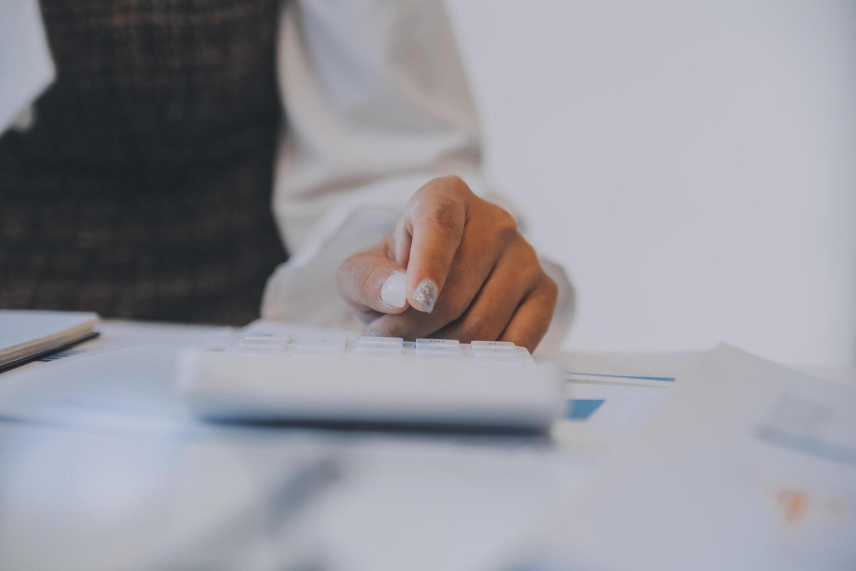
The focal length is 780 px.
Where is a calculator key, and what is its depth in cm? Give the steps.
Location: (255, 348)
Endpoints: (226, 348), (282, 349)
Size in the image = √((282 - 226)² + (349 - 348)²) = 56 px
Actual size ≈ 2.4 cm
Depth = focal length · actual size / size in the image = 780 · 2.4 / 56 = 33.4 cm
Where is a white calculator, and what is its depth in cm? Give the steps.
Location: (367, 380)
Endpoints: (179, 373), (559, 390)
Size in the image = √((559 - 179)² + (390 - 373)²) = 380 px
Actual size ≈ 14.2 cm
Depth = focal length · actual size / size in the image = 780 · 14.2 / 380 = 29.1 cm
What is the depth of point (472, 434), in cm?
29.3
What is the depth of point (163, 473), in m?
0.271
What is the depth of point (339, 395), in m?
0.288
